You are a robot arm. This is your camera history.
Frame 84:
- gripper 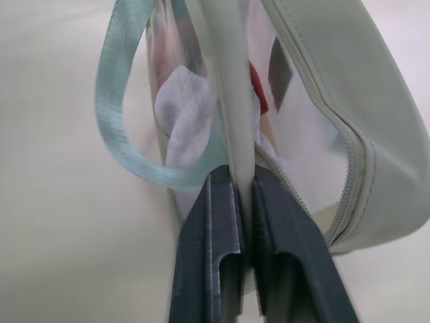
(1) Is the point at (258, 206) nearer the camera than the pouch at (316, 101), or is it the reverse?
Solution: Measured from the camera, the closer of the point at (258, 206) and the pouch at (316, 101) is the point at (258, 206).
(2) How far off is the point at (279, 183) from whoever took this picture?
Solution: Seen from the camera, the point at (279, 183) lies at a depth of 7.2 cm.
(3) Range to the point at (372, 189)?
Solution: The z-distance from the camera to the point at (372, 189) is 8.6 cm.
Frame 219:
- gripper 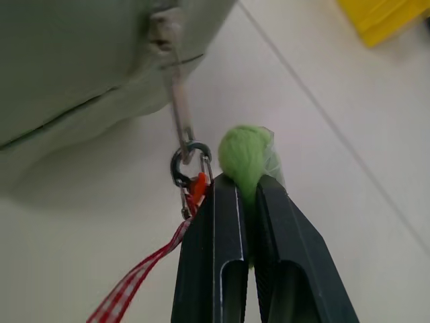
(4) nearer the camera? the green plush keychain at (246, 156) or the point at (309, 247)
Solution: Looking at the green plush keychain at (246, 156) and the point at (309, 247), the camera sits closer to the point at (309, 247).
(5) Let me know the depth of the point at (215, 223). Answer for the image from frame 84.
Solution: The camera is separated from the point at (215, 223) by 6.2 cm.
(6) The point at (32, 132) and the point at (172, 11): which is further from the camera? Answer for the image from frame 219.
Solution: Of the two, the point at (32, 132) and the point at (172, 11), the farther is the point at (32, 132).
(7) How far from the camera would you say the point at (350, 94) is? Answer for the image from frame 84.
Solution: In camera coordinates, the point at (350, 94) has a depth of 10.4 cm.
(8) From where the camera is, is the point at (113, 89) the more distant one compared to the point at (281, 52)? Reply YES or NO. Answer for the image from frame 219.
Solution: NO
